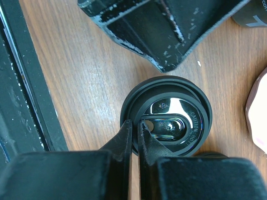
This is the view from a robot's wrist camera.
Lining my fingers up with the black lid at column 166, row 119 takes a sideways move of 2.7 cm right.
